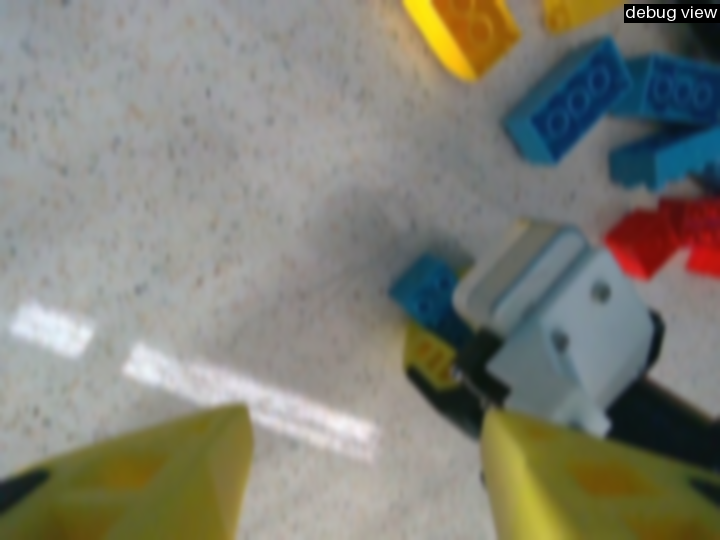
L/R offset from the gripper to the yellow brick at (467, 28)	Right 0.045 m
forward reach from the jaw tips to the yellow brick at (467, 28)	0.161 m
